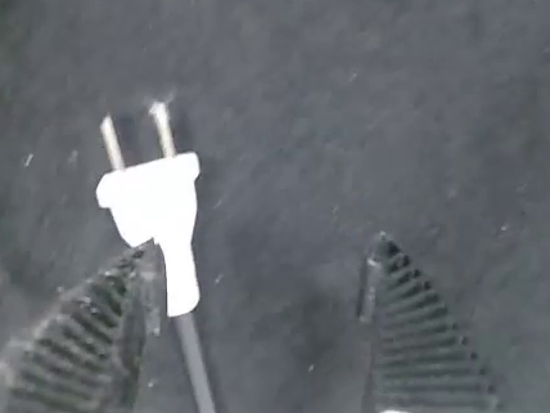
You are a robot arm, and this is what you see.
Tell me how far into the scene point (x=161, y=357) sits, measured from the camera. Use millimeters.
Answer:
158 mm
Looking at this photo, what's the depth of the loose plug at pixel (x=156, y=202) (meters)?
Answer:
0.143 m
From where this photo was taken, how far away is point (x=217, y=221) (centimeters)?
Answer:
15.1 cm
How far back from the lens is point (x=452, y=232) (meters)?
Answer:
0.168 m
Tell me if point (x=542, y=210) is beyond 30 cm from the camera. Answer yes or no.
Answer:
no
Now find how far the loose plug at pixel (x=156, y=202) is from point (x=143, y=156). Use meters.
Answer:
0.012 m
